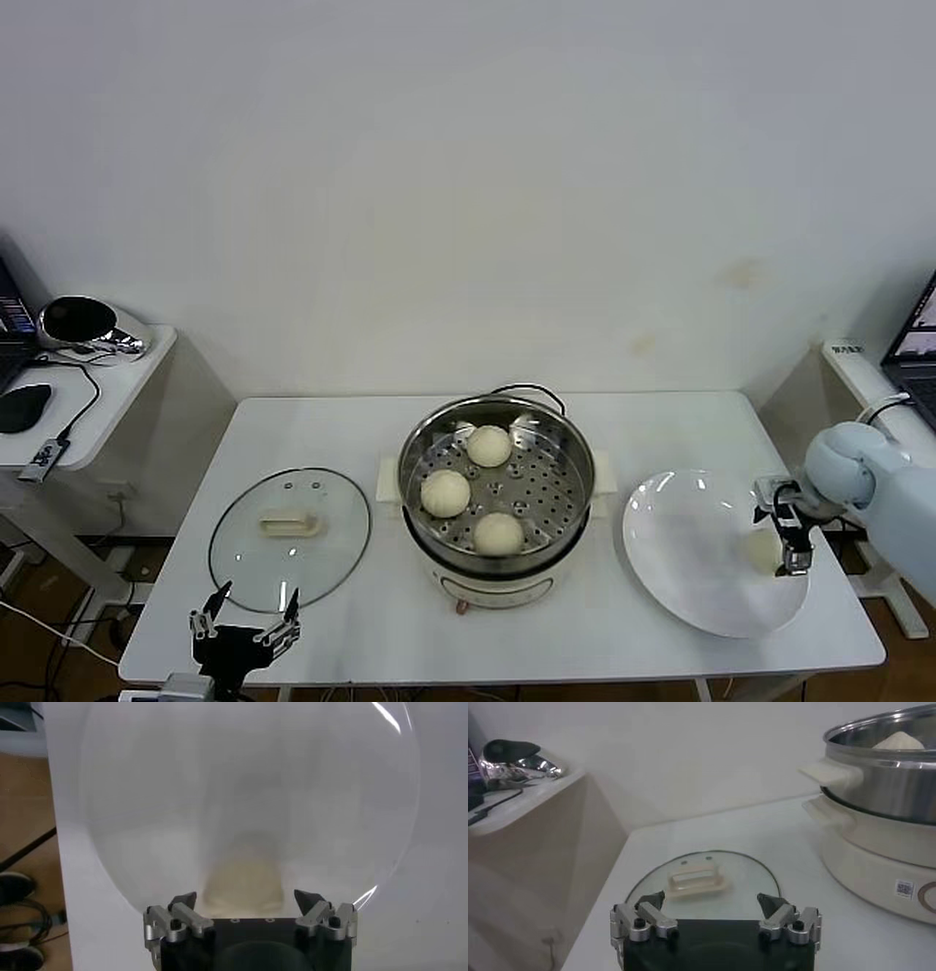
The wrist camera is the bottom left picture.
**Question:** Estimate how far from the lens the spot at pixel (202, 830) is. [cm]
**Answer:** 23.9cm

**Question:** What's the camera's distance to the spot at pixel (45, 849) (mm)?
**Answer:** 930mm

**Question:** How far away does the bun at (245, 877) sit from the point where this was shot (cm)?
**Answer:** 25.2cm

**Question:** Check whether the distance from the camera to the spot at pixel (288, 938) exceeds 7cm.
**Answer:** Yes

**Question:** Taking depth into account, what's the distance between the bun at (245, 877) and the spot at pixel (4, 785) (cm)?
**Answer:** 109.3cm

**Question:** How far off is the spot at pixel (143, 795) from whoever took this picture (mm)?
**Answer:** 223mm

